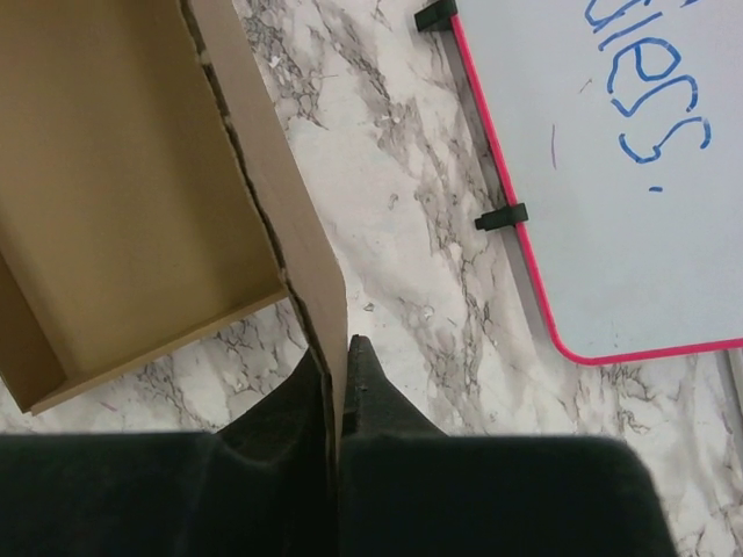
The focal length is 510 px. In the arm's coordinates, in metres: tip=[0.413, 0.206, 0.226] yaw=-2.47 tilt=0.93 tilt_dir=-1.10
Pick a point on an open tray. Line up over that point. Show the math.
Open tray: pixel (80, 197)
Where the gripper would land: (282, 317)
Gap right in the image: about -0.128 m
Gap up in the image: about 0.079 m
Image right, in the arm's axes = (cos(yaw), sin(yaw)) = (cos(-2.47), sin(-2.47)) = (-0.783, -0.622)
Image up, in the arm's axes = (-sin(yaw), cos(yaw)) = (0.622, -0.783)
Move = gap right * image right + gap up * image up = -0.128 * (-0.783, -0.622) + 0.079 * (0.622, -0.783) = (0.149, 0.018) m
Goal = tip + move = (0.413, 0.206) + (0.149, 0.018) = (0.562, 0.224) m
Length of the move = sqrt(0.149^2 + 0.018^2) = 0.150 m
Lined up already (within 0.02 m)? 0.150 >= 0.02, so no
